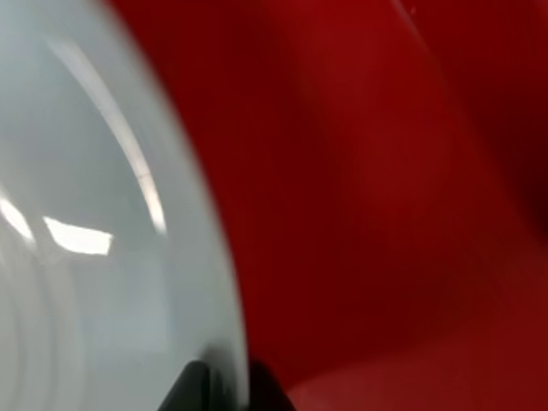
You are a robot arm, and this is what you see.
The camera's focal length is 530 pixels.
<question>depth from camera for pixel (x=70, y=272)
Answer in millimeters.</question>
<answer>98</answer>
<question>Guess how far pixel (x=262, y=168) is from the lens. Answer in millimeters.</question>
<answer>89</answer>
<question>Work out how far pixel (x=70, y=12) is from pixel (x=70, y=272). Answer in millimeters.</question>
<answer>48</answer>
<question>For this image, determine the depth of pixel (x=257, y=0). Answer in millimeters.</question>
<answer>81</answer>
